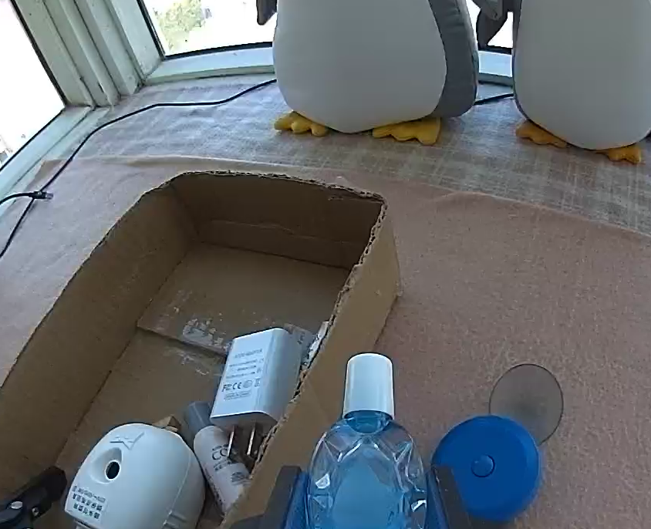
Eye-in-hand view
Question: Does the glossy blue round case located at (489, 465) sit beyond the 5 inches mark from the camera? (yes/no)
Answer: Yes.

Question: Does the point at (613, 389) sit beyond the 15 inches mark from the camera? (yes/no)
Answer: No.

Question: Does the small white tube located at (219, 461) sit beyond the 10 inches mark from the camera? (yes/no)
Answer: No.

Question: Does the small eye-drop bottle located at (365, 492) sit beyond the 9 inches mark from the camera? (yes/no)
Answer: No.

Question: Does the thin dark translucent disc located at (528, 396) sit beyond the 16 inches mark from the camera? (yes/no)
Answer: No.

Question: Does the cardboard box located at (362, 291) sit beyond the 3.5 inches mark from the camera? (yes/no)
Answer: Yes.

